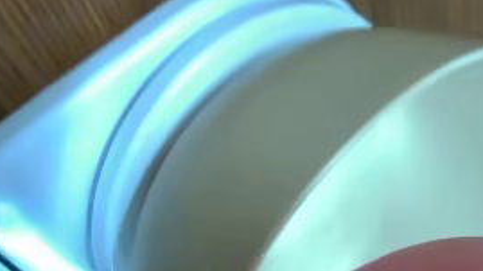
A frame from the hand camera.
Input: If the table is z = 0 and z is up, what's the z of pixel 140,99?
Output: 3 centimeters
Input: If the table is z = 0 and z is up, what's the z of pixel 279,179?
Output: 10 centimeters
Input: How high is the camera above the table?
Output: 17 centimeters
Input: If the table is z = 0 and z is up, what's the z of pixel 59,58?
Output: 0 centimeters
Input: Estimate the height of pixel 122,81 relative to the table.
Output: 2 centimeters
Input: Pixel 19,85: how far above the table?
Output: 0 centimeters
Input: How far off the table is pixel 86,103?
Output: 2 centimeters
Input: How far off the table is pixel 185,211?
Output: 8 centimeters
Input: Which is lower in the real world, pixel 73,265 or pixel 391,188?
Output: Pixel 73,265
